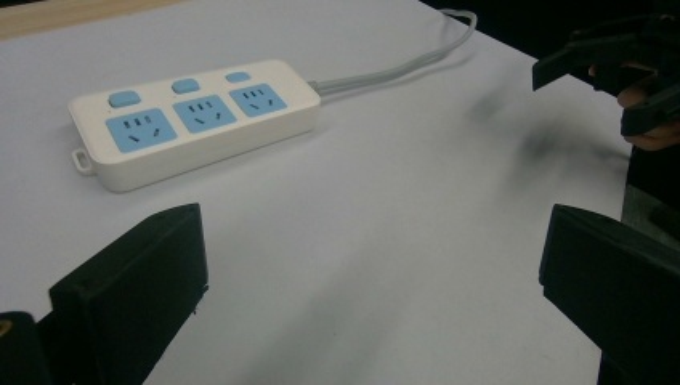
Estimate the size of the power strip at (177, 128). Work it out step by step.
Actual size ≈ 16.4 cm
Edges: (83, 147), (319, 100)
Size in the image = sqrt((319 - 83)^2 + (147 - 100)^2) = 241 px
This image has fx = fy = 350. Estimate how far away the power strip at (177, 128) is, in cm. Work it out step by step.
Depth = focal length * actual size / size in the image = 350 * 16.4 / 241 = 23.8 cm
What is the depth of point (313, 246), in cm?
23.1
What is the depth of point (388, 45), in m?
0.430
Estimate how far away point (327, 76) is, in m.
0.360
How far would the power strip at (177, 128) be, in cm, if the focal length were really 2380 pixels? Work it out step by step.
Depth = focal length * actual size / size in the image = 2380 * 16.4 / 241 = 162.0 cm
